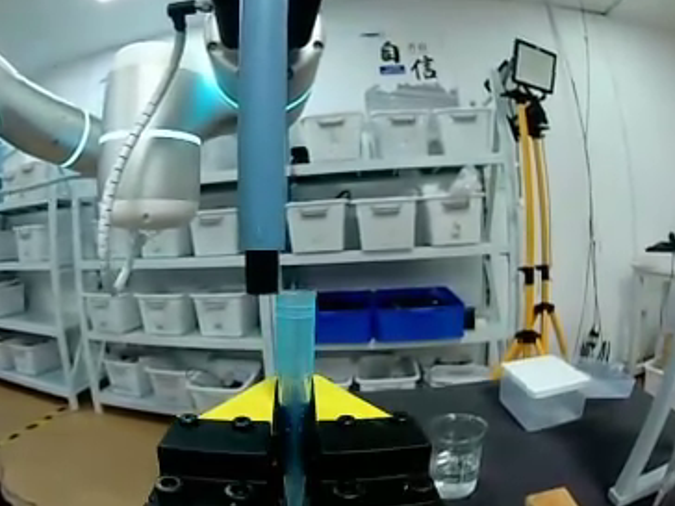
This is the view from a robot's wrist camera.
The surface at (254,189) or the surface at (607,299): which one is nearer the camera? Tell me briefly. The surface at (254,189) is closest.
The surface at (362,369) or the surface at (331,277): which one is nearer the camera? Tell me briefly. The surface at (362,369) is closest.
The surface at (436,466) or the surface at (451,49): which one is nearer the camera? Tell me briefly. The surface at (436,466) is closest.
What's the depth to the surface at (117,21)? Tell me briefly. Approximately 6.8 feet.
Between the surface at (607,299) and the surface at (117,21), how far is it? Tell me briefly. That's roughly 13.0 feet.
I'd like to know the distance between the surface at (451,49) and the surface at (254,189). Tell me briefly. ~8.7 feet
